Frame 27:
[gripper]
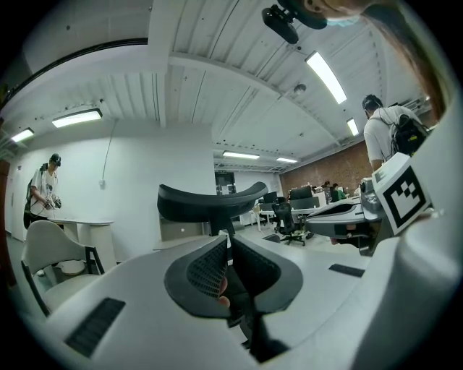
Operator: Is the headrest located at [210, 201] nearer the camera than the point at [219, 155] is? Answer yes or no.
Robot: yes
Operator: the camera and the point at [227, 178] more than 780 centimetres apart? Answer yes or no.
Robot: no
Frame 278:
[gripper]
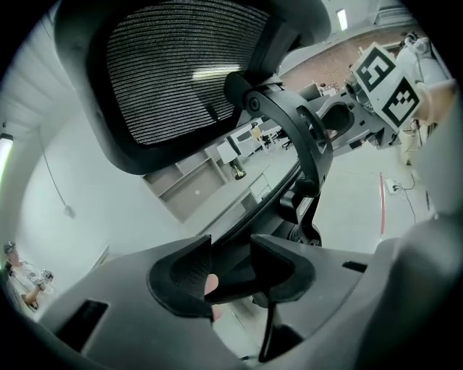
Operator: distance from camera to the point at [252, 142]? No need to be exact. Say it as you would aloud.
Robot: four hundred fifty-seven centimetres
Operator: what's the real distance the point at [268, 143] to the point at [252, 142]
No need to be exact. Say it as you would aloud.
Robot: seventy-eight centimetres
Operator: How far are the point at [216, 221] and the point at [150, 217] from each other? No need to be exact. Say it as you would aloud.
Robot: sixty-two centimetres
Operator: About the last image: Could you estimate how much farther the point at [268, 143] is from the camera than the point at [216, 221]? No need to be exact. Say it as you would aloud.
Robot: three hundred twenty-eight centimetres
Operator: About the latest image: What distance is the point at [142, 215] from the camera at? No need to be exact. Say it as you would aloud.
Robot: seventy-nine centimetres
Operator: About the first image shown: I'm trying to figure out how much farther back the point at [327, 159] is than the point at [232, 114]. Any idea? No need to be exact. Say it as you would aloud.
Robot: two hundred ten centimetres
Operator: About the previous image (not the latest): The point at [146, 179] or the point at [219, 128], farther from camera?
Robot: the point at [219, 128]
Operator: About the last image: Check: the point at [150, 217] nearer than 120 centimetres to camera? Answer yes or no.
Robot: yes
